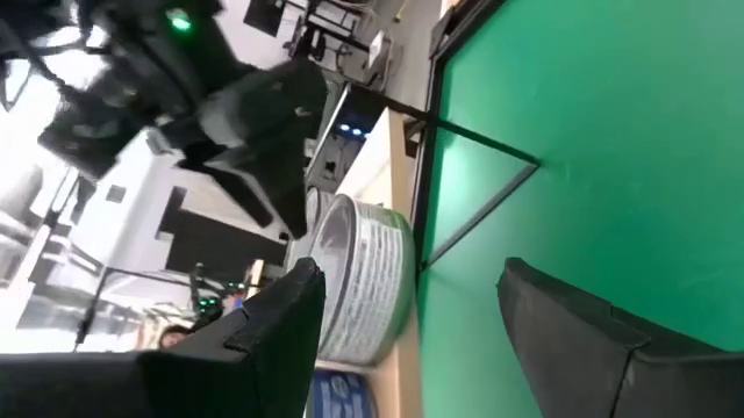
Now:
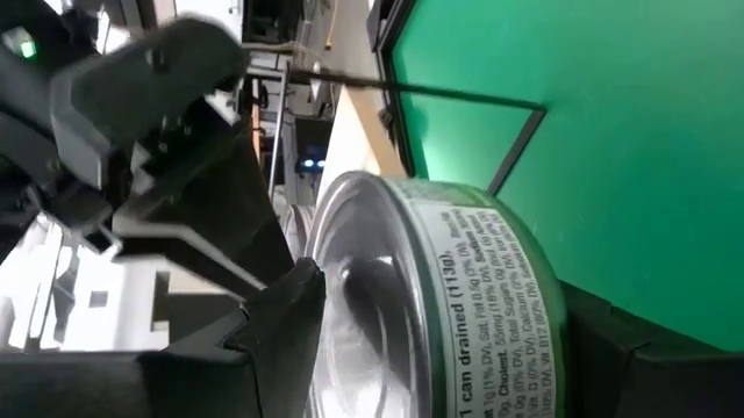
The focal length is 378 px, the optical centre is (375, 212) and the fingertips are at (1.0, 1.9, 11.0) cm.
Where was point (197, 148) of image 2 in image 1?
[277, 132]
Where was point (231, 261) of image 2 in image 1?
[269, 202]
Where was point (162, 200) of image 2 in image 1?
[245, 158]
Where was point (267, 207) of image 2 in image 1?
[300, 177]
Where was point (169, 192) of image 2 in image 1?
[250, 154]
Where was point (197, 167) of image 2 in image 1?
[271, 144]
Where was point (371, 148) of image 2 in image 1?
[390, 159]
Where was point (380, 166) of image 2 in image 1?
[391, 176]
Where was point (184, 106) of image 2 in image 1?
[285, 117]
